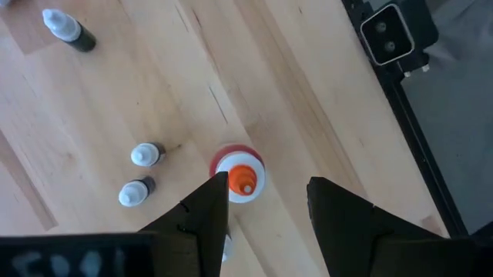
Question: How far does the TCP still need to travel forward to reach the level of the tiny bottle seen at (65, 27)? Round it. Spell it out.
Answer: Nine centimetres.

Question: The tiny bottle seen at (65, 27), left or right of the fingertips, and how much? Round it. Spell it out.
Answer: Fourteen centimetres left.

